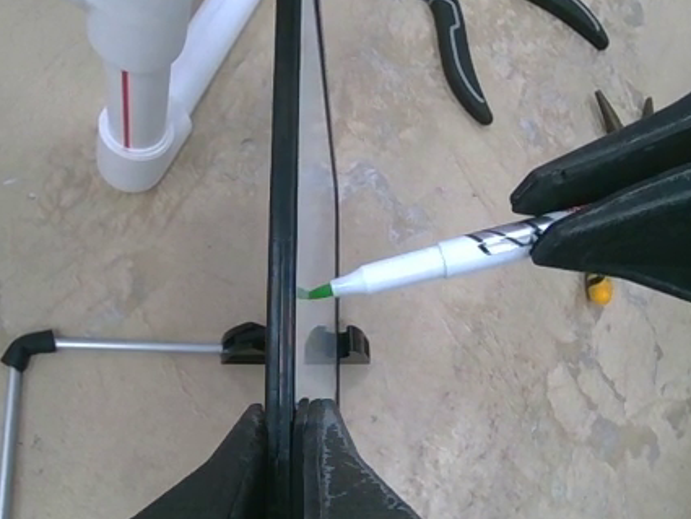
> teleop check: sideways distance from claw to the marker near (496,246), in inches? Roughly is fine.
2 inches to the right
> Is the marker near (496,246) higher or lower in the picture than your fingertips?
higher
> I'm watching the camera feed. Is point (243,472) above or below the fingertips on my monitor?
below
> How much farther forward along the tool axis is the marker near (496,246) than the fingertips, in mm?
about 47 millimeters
